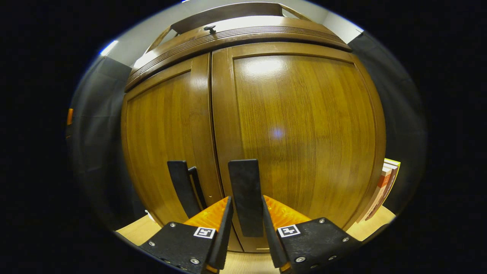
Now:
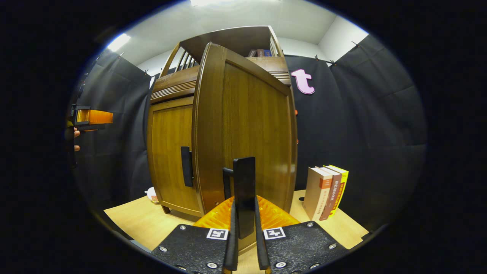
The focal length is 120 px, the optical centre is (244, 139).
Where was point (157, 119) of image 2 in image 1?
[131, 111]
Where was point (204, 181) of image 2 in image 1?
moved
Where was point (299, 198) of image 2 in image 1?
hidden
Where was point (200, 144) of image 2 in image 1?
moved
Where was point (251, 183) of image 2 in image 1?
on the gripper
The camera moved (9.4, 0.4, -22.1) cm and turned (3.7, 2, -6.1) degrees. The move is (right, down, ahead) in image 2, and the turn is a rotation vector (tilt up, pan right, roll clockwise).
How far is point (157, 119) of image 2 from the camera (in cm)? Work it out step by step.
Match in image 1: (131, 111)
Lens distortion: too large to triangulate
Depth ≈ 40.5 cm
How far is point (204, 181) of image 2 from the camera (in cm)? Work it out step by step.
Match in image 1: it moved, so can't triangulate
Depth ≈ 14.6 cm
